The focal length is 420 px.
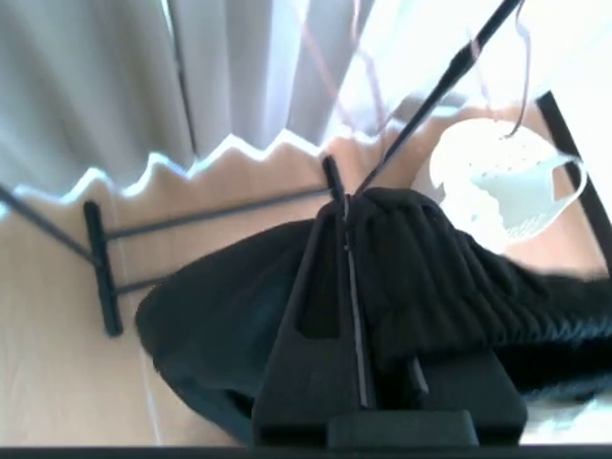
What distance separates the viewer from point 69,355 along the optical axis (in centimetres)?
120.8

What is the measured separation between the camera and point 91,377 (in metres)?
1.198

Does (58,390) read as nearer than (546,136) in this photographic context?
Yes

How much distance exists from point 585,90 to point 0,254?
6.623 ft

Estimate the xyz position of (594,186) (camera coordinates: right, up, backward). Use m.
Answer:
(1.112, 0.168, -1.561)

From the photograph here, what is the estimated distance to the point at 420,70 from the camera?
1253mm

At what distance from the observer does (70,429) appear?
115.0cm

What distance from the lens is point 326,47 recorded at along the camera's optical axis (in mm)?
1046

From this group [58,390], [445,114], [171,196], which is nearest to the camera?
[58,390]

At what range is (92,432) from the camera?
45.44 inches

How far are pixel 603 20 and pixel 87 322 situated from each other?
176.8 cm

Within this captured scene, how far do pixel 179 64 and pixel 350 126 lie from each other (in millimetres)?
783

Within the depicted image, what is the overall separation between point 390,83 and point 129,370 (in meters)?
1.128

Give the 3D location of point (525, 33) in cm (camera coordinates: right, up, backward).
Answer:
(64.1, 57.3, -119.1)

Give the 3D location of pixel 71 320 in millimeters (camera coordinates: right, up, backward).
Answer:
(-658, -258, -1237)

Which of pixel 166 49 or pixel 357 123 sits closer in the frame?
pixel 166 49

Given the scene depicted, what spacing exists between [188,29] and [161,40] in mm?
56

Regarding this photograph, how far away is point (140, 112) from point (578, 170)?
5.076 feet

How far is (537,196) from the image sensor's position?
1296mm

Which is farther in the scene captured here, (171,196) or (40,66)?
(171,196)

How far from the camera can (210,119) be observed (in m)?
1.190

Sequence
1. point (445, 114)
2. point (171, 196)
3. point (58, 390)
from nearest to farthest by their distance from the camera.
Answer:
point (58, 390) → point (171, 196) → point (445, 114)

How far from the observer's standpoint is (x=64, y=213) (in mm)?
1318
